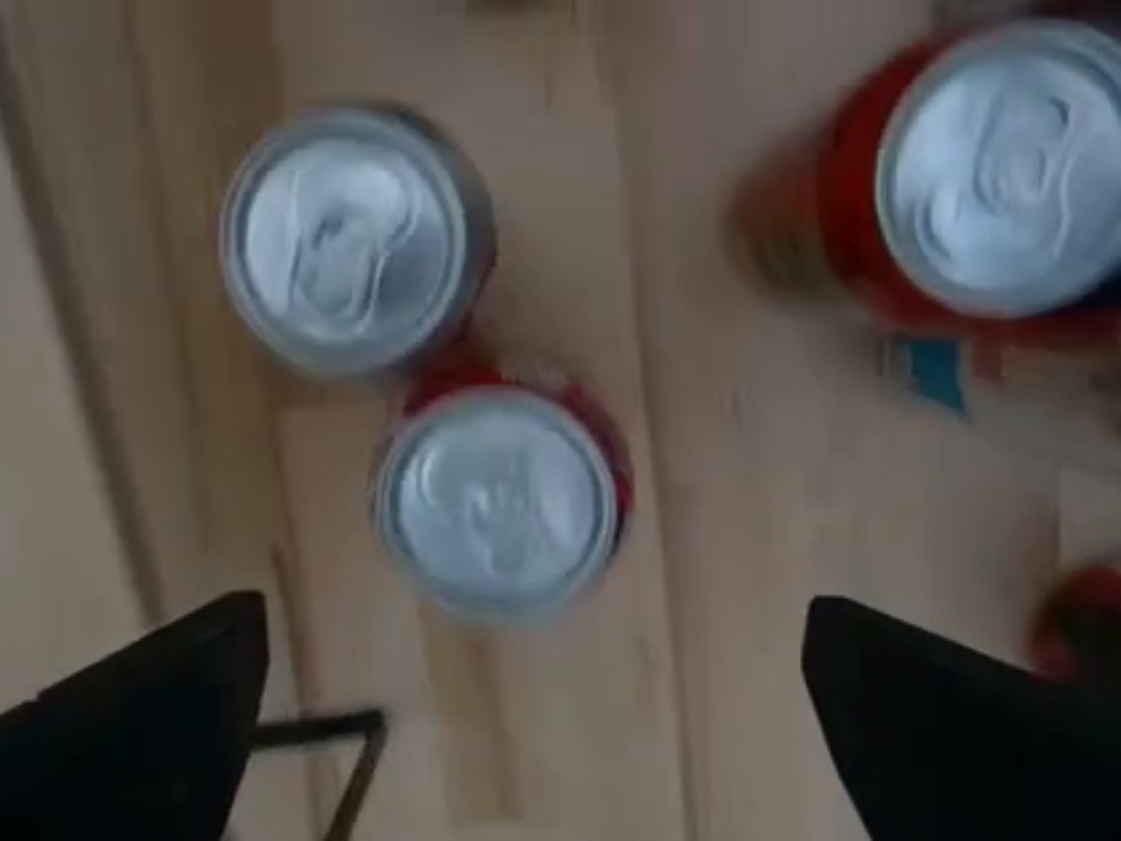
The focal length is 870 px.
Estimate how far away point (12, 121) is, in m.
0.17
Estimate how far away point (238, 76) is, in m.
0.29
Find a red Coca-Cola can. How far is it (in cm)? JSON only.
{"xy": [959, 204], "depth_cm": 17.0}
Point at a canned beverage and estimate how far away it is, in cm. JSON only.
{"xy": [356, 212], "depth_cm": 18.4}
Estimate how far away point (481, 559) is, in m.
0.19
